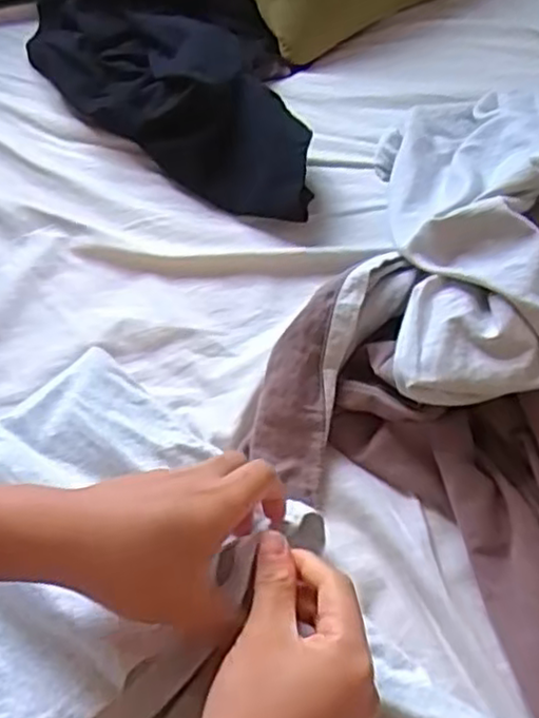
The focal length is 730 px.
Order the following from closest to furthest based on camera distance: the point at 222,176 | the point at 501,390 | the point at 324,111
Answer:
the point at 501,390
the point at 222,176
the point at 324,111

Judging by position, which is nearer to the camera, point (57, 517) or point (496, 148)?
point (57, 517)

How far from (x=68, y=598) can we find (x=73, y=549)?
0.077 meters

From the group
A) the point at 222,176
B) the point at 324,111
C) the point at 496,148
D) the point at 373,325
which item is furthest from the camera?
the point at 324,111

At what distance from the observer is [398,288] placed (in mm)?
462

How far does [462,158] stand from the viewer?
525 mm

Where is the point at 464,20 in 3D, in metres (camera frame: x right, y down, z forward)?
(0.226, -0.393, 0.808)

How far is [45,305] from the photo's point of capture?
1.753ft

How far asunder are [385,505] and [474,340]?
109 millimetres

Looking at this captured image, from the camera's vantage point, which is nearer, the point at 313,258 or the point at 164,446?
the point at 164,446

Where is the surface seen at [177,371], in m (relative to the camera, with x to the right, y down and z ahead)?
(-0.064, 0.007, 0.503)

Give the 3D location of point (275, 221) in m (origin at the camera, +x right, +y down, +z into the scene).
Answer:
(0.005, -0.112, 0.580)

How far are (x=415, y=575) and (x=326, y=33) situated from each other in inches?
22.39

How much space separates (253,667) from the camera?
0.317 metres

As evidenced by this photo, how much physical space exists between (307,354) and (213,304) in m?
0.111

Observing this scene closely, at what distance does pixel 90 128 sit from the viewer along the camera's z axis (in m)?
0.651

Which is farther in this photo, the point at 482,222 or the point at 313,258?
the point at 313,258

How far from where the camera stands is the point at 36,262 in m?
0.557

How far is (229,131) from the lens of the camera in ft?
1.918

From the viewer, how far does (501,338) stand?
15.90 inches

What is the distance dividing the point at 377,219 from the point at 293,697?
389mm

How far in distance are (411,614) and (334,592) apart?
0.279ft

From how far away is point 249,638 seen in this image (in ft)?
1.079
